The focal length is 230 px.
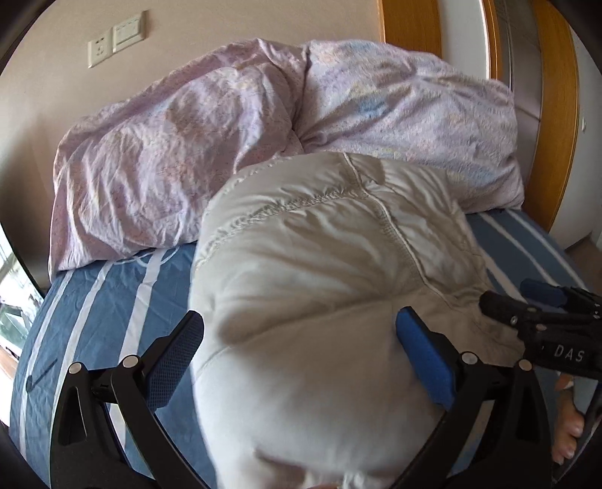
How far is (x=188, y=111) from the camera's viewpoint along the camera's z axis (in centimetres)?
28.7

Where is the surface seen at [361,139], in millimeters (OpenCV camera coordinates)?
(102, -175, 348)

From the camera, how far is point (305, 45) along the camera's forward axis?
0.308 metres

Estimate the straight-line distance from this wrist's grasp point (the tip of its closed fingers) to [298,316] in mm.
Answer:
19

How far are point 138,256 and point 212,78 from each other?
13.00 inches

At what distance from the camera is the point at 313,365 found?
9.2 centimetres

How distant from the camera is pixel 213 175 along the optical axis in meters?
0.302

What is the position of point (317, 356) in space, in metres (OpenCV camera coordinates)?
(0.008, 0.050, 0.096)

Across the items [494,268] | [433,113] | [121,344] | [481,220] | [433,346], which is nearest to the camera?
[433,346]

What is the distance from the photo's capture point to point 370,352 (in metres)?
0.097

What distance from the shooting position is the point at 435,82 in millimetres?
288

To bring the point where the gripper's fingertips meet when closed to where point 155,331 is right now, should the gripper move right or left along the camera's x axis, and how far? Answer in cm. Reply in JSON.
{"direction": "left", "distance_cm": 17.4}

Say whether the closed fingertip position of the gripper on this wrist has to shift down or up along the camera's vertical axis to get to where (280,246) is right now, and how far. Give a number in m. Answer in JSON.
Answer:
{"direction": "up", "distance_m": 0.033}

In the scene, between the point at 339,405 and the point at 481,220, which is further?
the point at 481,220

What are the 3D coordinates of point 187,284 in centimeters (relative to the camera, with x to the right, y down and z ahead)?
(-15.4, 5.5, 28.8)

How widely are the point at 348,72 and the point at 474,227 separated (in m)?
0.362

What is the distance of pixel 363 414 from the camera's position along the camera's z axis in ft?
0.237

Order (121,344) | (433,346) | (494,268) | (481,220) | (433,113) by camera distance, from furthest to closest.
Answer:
(481,220)
(433,113)
(494,268)
(121,344)
(433,346)

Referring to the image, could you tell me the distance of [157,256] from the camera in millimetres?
337

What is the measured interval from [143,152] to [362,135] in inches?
14.30

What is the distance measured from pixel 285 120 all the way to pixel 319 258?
278 mm

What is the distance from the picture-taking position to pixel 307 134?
36.1cm

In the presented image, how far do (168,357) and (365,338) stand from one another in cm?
8.9

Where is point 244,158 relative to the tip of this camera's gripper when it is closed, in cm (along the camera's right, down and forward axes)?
(-7.9, -15.8, 17.6)

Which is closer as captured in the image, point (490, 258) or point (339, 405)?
point (339, 405)

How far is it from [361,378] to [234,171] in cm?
30.1

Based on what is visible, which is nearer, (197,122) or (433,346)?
(433,346)
